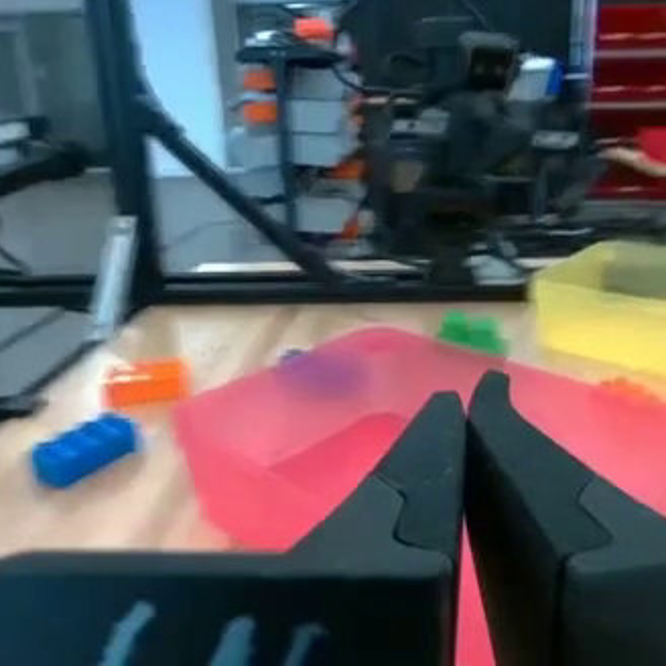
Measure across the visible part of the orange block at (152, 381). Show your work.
Actual size ≈ 6.8 cm
Opposite edges: (103, 388), (188, 377)
Apparent size = √((188 − 103)² + (388 − 377)²) = 86 px
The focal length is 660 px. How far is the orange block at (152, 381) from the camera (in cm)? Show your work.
Distance = focal length × actual size ÷ apparent size = 660 × 6.8 ÷ 86 = 52.2 cm
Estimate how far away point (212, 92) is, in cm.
460.7
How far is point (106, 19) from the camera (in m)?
0.69
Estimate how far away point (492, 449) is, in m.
0.08
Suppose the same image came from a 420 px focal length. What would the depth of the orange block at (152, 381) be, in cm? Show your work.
Distance = focal length × actual size ÷ apparent size = 420 × 6.8 ÷ 86 = 33.2 cm
